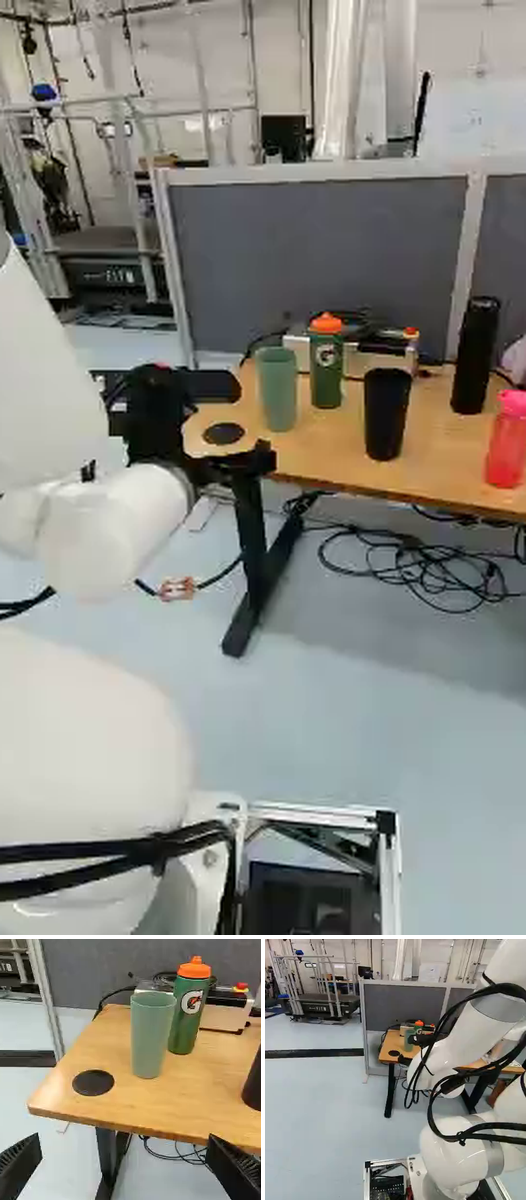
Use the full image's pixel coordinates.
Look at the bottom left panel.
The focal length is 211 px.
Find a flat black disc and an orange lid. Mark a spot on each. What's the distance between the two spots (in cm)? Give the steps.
Flat black disc: pixel (94, 1083), depth ~ 46.9 cm
Orange lid: pixel (194, 970), depth ~ 43.6 cm
Gap across the image ~ 31.5 cm
Depth gap = 46.9 - 43.6 = 3.3 cm
Total distance = sqrt(gap across the image**2 + depth gap**2) = sqrt(31.5**2 + 3.3**2) = 31.7 cm
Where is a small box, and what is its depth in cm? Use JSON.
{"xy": [223, 1015], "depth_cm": 63.1}
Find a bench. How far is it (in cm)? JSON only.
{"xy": [187, 1103], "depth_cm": 42.2}
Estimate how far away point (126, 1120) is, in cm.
38.9
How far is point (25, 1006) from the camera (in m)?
2.739
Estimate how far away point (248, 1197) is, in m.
0.121
